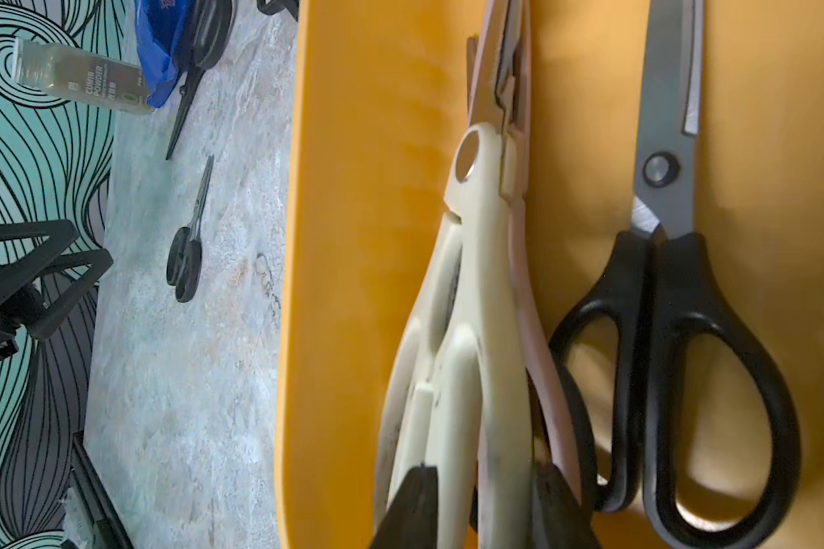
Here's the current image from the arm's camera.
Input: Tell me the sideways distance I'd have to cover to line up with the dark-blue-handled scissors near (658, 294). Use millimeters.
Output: Roughly 46 millimeters right.
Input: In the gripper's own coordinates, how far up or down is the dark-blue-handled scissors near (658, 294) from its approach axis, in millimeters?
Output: 25 millimeters up.
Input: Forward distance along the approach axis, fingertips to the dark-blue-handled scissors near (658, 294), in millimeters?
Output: Around 32 millimeters forward.
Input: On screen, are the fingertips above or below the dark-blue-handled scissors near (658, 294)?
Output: In the picture, the fingertips are below the dark-blue-handled scissors near (658, 294).
